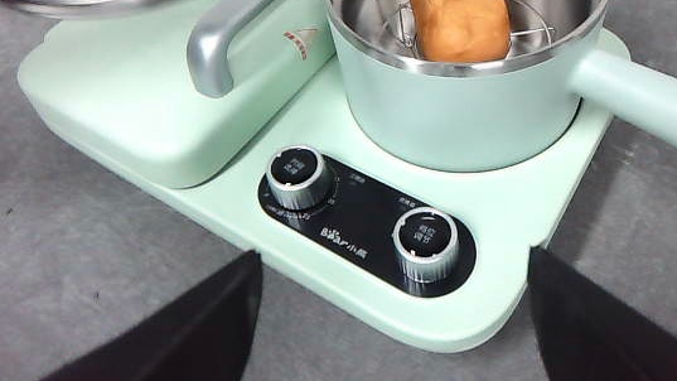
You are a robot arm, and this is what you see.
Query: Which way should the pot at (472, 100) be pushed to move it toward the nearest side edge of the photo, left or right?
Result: Right.
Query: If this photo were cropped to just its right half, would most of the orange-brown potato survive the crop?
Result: Yes.
